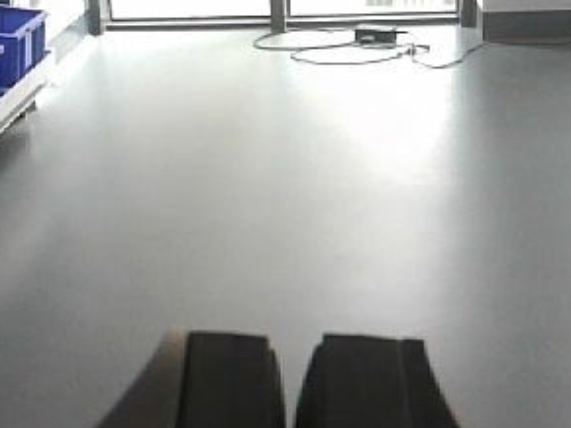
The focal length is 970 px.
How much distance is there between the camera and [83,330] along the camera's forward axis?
1.994 metres

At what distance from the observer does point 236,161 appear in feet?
9.287

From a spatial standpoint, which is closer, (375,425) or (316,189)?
(375,425)

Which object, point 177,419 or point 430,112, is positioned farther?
point 430,112

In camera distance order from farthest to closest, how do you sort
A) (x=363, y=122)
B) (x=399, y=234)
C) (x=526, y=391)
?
(x=363, y=122)
(x=399, y=234)
(x=526, y=391)

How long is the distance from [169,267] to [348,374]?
2.096 m

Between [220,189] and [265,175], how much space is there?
0.150m

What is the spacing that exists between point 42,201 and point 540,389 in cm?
143.5

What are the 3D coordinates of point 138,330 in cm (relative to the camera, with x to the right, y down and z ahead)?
(-30.2, 24.0, 199.9)

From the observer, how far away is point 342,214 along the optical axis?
2462mm

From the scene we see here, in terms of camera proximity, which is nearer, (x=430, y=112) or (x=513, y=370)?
(x=513, y=370)

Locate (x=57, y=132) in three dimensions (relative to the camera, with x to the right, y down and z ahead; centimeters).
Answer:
(-72.9, -26.3, 309.6)

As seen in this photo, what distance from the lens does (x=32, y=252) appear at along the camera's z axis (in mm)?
2316

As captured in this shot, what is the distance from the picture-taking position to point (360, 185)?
263.2 centimetres

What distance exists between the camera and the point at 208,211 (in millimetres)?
2510

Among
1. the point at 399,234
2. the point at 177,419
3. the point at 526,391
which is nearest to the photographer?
the point at 177,419

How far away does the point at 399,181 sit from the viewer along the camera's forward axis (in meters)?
2.627

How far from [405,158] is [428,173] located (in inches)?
4.88

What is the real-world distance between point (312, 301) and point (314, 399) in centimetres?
197.1

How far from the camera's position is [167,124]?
3119mm

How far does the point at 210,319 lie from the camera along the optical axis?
6.699 ft

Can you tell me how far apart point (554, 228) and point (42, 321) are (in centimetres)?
120.8

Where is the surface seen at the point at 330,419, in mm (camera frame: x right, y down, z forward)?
(5, 21, 101)
